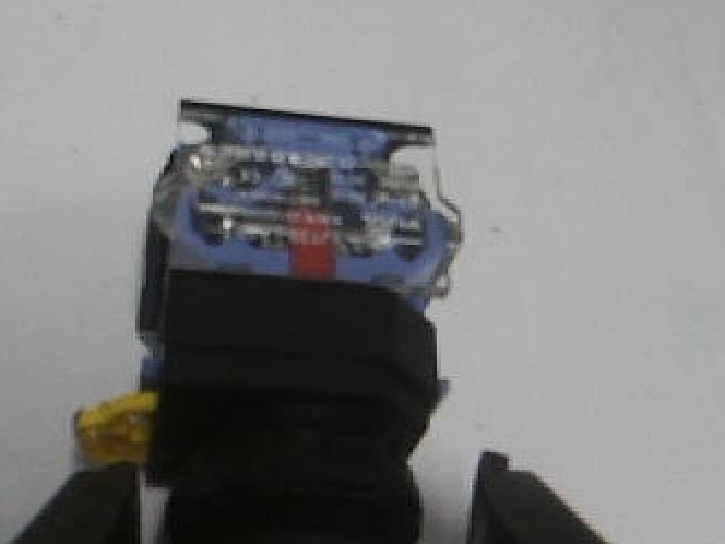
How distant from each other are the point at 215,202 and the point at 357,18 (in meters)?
0.071

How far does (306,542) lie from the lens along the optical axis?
0.102 meters

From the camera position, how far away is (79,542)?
100mm

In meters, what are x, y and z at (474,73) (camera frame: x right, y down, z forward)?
(0.019, -0.033, 0.181)

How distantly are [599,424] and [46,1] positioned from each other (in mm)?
106

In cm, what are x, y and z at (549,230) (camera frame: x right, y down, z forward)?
(2.9, -0.6, 16.9)

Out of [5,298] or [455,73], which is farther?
[455,73]

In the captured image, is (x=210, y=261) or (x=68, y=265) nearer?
(x=210, y=261)

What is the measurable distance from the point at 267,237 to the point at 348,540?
0.036 meters

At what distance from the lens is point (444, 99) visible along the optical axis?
0.177 meters

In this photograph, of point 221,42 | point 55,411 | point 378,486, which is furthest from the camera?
point 221,42

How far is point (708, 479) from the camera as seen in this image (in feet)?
0.507

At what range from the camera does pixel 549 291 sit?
0.163m

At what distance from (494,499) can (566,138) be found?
8.4 centimetres

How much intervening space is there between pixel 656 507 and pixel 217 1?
0.103 metres

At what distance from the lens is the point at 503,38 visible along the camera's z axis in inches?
7.31

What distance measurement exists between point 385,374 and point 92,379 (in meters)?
0.047

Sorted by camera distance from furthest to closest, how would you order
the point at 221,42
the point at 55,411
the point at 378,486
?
the point at 221,42, the point at 55,411, the point at 378,486

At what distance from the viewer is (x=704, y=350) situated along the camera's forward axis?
0.165 meters

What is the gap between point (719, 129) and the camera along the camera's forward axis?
0.613ft

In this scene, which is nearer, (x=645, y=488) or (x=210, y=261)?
(x=210, y=261)

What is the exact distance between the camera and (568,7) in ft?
0.631

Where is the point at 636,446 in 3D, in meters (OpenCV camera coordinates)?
(0.039, 0.025, 0.154)
